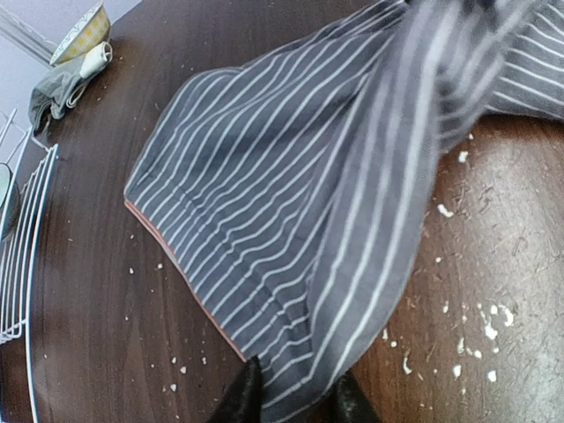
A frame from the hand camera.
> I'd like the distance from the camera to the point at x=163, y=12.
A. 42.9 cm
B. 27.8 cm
B
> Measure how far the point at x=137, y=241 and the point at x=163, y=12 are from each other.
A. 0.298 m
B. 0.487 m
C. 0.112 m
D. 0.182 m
A
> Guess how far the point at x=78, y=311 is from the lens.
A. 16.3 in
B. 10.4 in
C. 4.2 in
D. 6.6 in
D
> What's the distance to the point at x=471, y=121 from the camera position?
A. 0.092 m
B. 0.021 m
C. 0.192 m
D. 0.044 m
A
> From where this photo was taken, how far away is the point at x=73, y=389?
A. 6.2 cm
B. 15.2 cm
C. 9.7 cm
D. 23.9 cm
B
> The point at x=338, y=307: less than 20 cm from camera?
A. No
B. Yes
B
